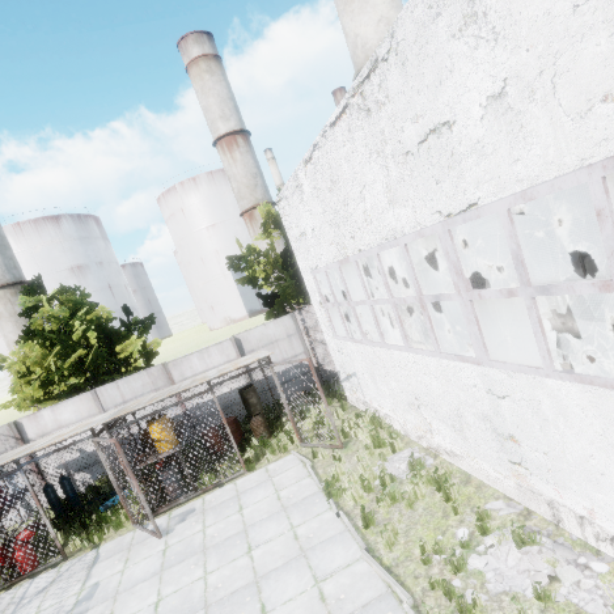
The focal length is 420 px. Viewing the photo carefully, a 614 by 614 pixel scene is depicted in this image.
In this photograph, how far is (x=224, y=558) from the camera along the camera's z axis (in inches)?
351

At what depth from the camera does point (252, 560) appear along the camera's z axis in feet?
27.7

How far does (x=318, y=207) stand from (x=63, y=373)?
1365cm

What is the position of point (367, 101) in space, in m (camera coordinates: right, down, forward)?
(1.06, -3.51, 7.40)

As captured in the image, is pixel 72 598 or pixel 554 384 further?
pixel 72 598

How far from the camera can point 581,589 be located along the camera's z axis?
16.8 ft

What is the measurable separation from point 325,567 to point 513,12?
8.49 metres

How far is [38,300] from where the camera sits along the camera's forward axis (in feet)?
62.8

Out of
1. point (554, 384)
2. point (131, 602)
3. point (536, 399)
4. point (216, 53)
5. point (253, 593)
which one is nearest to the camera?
point (554, 384)

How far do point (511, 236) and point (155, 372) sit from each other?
15624 mm

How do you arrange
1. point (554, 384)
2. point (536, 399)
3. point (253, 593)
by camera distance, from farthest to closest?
point (253, 593) → point (536, 399) → point (554, 384)

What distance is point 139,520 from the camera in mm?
11477

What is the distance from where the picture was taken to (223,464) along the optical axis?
1444 cm

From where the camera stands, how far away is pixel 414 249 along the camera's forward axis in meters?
16.5

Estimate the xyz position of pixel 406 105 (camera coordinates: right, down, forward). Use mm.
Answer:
(1515, -3003, 6413)

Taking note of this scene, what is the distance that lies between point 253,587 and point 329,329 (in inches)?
339

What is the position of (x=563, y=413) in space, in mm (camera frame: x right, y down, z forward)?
(3495, 1448, 5418)

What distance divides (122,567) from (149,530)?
112 cm

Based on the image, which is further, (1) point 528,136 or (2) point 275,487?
(2) point 275,487

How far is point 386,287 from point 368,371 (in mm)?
3908

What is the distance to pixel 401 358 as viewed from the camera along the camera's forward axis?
9.82 m

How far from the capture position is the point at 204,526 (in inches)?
417

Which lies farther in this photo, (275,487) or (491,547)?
(275,487)
